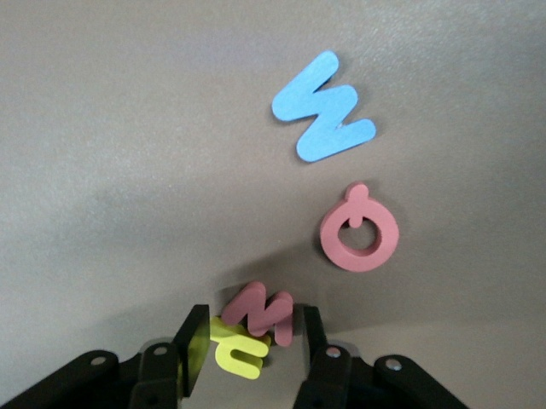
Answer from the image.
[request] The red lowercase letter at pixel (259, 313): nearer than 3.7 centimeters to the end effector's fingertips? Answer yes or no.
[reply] Yes.
